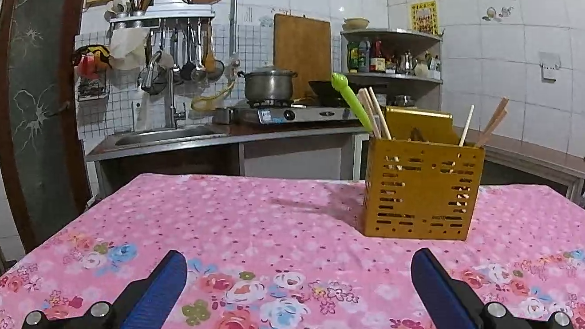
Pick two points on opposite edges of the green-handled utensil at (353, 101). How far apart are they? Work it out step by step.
Actual size ≈ 7.8 cm
Edges: (332, 73), (373, 127)
Apparent size = √((373 - 332)² + (127 - 73)²) = 68 px
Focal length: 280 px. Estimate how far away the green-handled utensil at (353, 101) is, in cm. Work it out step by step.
Distance from the camera = focal length · actual size / apparent size = 280 · 7.8 / 68 = 32.1 cm
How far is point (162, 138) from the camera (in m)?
1.118
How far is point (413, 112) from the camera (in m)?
0.365
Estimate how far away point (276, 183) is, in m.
0.524
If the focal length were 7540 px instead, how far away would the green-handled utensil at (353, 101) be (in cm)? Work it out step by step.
Distance from the camera = focal length · actual size / apparent size = 7540 · 7.8 / 68 = 864.9 cm
